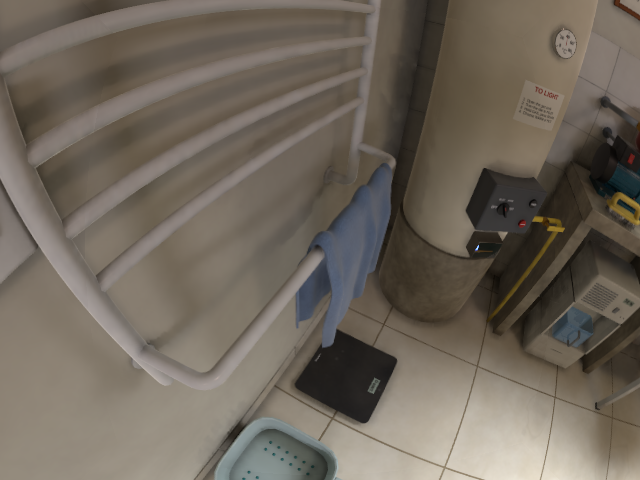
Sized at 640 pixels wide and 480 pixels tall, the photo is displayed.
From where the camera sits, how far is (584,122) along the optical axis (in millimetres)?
786

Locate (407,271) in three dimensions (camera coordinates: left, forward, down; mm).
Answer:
(-337, 1116, 121)

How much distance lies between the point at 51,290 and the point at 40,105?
167 millimetres

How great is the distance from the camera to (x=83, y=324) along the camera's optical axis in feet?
0.804

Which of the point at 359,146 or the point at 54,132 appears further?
the point at 359,146

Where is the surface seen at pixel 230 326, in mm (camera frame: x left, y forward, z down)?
(177, 558, 171)

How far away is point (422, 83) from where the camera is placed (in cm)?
108.4

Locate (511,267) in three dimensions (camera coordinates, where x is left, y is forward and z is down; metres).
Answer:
(-0.976, 1.307, 0.140)

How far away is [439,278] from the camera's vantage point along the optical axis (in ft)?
3.380

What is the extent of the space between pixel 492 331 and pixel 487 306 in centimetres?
14.6

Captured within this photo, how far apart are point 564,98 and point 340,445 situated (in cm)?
125.9

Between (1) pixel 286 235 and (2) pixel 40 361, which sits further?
(1) pixel 286 235

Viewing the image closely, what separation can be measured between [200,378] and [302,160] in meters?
0.429

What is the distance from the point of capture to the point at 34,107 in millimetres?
134

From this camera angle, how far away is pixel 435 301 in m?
1.117

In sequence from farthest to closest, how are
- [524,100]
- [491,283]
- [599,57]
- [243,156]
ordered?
[491,283] > [599,57] > [524,100] > [243,156]

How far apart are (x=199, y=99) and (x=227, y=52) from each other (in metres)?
0.066

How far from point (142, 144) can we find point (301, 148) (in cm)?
32.8

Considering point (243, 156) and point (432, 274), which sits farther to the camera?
point (432, 274)

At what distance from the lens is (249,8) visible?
0.207 metres

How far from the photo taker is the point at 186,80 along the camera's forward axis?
0.630ft

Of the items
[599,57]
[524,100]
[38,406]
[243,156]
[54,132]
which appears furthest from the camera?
[599,57]

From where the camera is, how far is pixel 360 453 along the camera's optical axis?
83.6 centimetres
